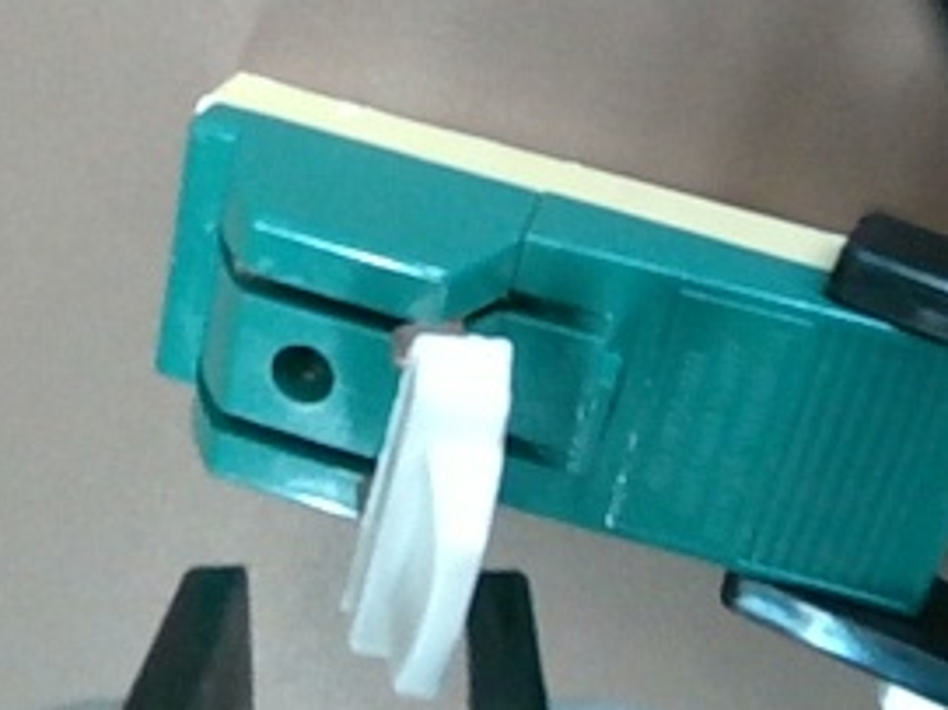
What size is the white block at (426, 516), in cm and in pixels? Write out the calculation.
True span: about 3.9 cm
Edges: (392, 687), (463, 334)
Apparent span = sqrt((463 - 392)^2 + (687 - 334)^2) = 360 px
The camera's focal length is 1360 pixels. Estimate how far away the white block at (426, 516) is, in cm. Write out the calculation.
Distance = focal length * true span / apparent span = 1360 * 3.9 / 360 = 14.7 cm
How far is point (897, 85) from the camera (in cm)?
19.4
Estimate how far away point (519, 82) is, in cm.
20.6
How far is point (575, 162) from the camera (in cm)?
20.7
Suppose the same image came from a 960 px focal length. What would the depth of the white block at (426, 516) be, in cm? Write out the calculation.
Distance = focal length * true span / apparent span = 960 * 3.9 / 360 = 10.4 cm
